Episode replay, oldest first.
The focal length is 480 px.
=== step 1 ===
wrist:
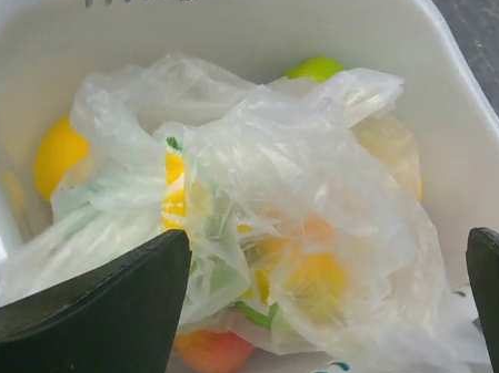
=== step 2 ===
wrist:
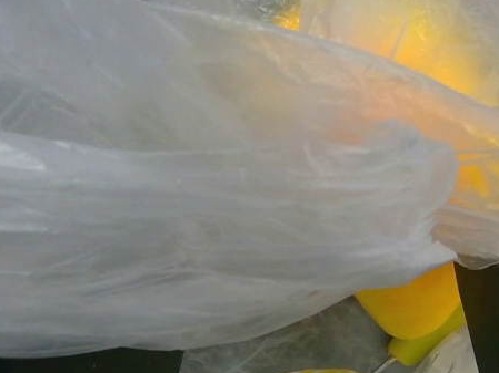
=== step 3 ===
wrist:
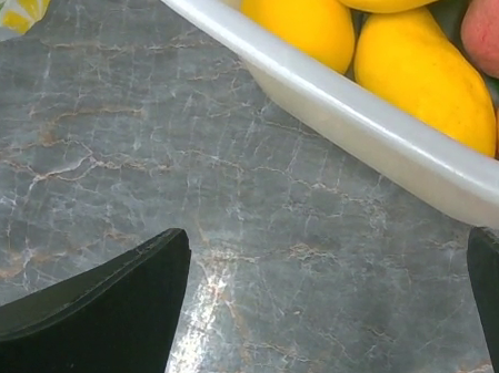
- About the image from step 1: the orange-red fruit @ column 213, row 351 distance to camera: 32.2 cm
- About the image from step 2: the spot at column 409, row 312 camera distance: 15.8 cm
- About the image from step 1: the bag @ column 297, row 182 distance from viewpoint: 19.8 cm
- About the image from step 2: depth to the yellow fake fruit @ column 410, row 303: 15.6 cm
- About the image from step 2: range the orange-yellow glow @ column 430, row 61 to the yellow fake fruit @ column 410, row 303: 8.8 cm
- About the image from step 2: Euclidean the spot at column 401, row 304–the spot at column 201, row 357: 7.5 cm
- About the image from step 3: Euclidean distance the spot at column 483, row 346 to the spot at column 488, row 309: 14.5 cm
